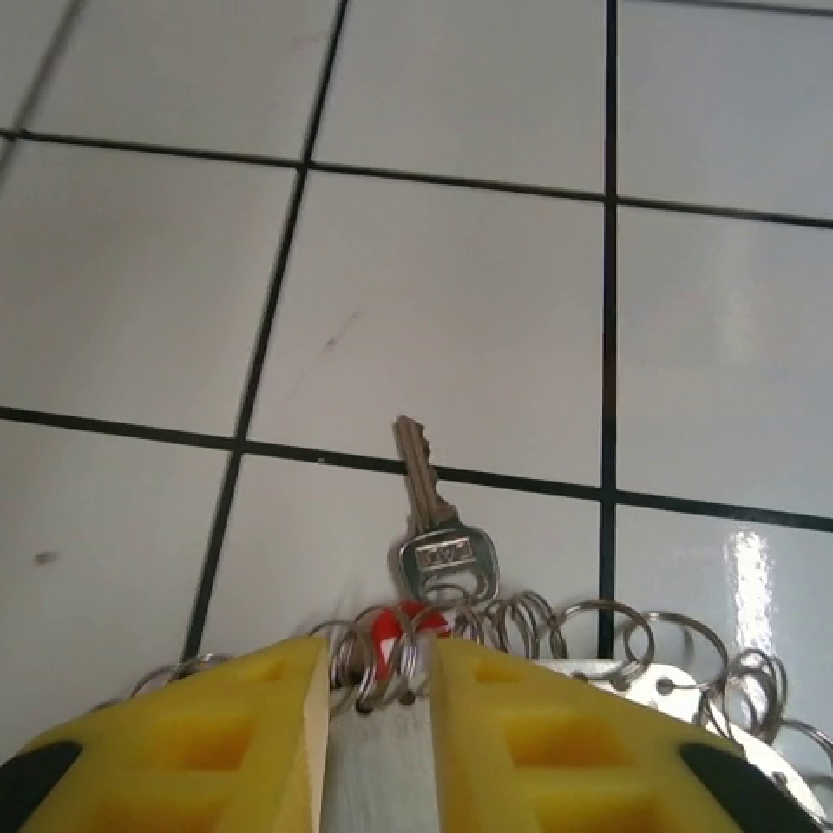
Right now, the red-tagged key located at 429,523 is 0.086 meters from the gripper tips.
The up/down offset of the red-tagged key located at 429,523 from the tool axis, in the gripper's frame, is 0.031 meters down.
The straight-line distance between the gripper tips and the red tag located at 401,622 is 0.074 meters.
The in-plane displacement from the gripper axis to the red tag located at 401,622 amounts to 0.006 meters right and 0.046 meters down.
